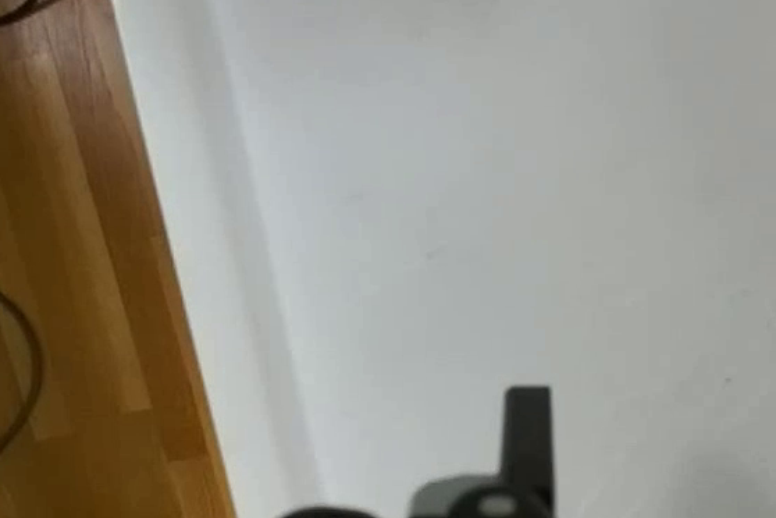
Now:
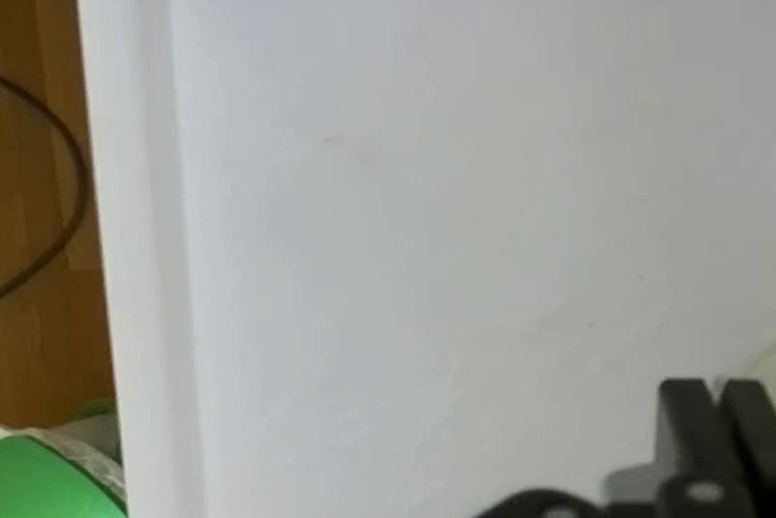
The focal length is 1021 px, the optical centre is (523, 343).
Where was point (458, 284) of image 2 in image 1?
[564, 367]
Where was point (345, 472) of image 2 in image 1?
out of view
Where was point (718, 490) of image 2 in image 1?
on the gripper
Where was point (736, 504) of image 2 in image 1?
on the gripper
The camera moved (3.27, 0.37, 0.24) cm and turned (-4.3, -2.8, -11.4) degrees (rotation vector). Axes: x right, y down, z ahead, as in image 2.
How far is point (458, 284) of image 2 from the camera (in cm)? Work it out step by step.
Same point in image 1: (564, 367)
Lens distortion: small
Without the rotation = (564, 367) rotated by (4.3, 2.8, 11.4) degrees = (616, 303)
Shift in x = 616 - 458 = 158 px
Pixels from centre = 616 - 523 = 93 px
Depth = (focal length * move right - pixels from centre * move ahead) / shift = (1021 * 3.27 - 93 * 0.24) / 158 = (3338.67 - 22.32) / 158 = 3316.35 / 158 = 21.0 cm
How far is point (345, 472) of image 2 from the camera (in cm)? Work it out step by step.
Same point in image 1: out of view, so can't triangulate
Depth ≈ 22.4 cm
